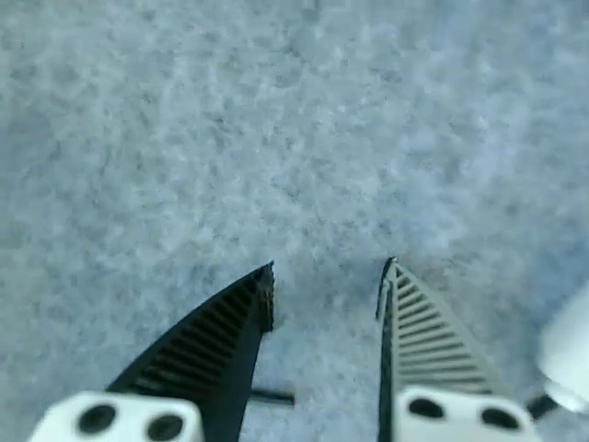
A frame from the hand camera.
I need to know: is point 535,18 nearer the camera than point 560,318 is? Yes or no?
Yes.
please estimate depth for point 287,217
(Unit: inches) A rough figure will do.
5
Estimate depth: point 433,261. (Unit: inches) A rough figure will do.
5
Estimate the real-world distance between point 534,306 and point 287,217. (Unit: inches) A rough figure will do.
3
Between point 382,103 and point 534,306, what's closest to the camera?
point 382,103
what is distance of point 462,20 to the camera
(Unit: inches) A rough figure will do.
4
